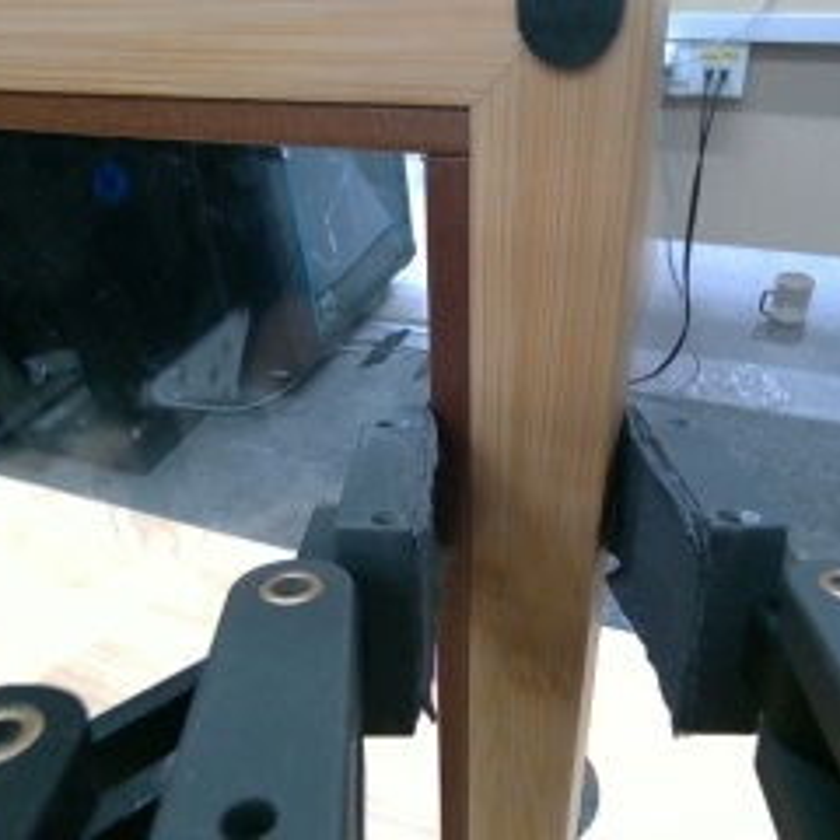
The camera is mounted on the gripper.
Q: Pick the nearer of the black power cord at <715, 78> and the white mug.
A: the black power cord
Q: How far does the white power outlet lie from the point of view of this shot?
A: 123.1 centimetres
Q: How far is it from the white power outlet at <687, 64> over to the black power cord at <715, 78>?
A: 5.1 centimetres
